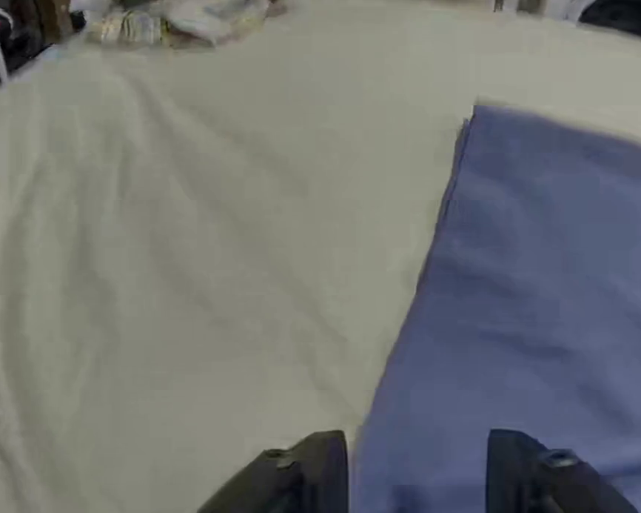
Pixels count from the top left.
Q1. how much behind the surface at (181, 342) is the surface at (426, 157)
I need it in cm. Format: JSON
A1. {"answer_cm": 10.0}

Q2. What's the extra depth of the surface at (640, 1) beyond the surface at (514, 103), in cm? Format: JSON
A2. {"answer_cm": 48.2}

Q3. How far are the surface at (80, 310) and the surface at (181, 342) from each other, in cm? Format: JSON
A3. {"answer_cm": 7.9}

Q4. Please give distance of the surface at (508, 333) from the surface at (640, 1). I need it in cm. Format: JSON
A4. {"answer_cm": 137.1}

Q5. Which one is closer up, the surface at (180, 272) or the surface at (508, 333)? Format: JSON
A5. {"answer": "surface at (508, 333)"}

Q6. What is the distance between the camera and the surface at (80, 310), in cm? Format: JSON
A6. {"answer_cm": 24.4}

